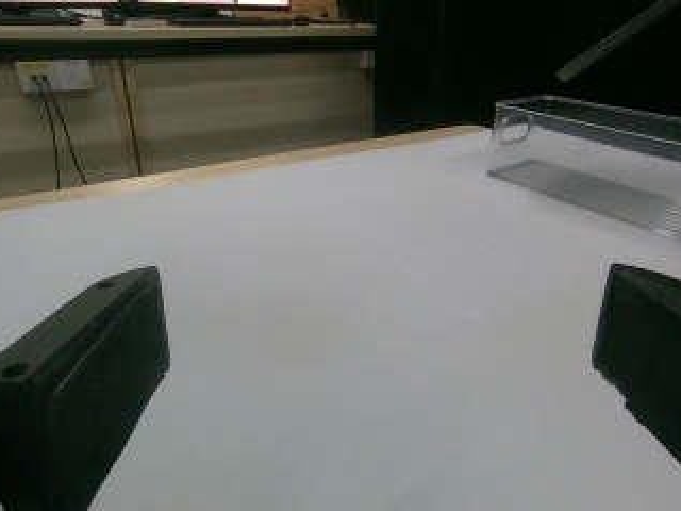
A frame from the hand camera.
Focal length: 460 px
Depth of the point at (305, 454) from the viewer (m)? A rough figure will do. From the lens, the point at (305, 454) is about 0.18 metres away.
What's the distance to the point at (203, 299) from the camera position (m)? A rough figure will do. The point at (203, 299) appears at a camera distance of 0.28 metres.
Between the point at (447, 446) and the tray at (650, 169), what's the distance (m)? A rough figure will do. The tray at (650, 169) lies at a distance from the point at (447, 446) of about 0.31 metres.
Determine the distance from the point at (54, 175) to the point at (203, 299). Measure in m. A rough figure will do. The distance separating the point at (54, 175) and the point at (203, 299) is roughly 1.31 metres.
